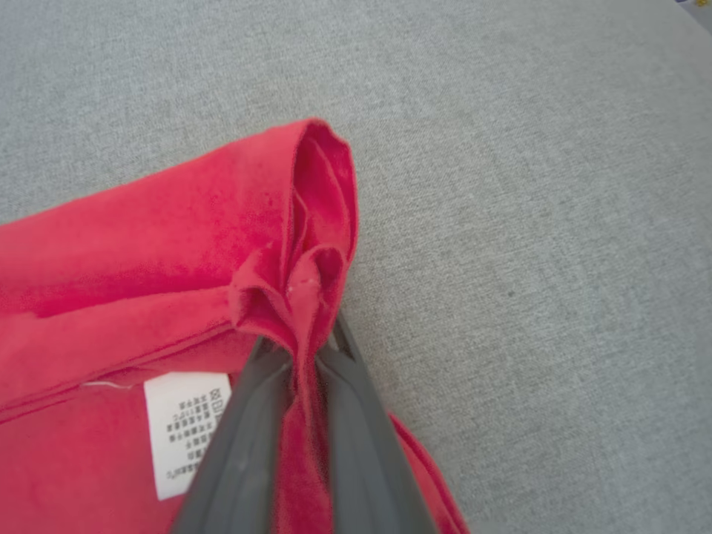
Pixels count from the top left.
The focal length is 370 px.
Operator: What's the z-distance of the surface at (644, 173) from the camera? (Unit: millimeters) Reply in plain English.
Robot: The surface at (644, 173) lies at roughly 158 mm from the camera.
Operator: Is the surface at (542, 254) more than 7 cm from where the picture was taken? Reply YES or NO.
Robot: YES.
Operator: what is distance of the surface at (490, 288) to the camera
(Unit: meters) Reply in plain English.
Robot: The surface at (490, 288) lies at roughly 0.134 m from the camera.
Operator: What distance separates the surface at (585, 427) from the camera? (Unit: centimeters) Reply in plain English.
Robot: Looking through the camera, the surface at (585, 427) is about 12.1 cm away.
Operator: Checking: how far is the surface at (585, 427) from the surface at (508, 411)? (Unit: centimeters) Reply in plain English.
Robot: The straight-line distance between the surface at (585, 427) and the surface at (508, 411) is 2.6 cm.
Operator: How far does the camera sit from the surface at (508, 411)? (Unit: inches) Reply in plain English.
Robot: The range from the camera to the surface at (508, 411) is 4.8 in.
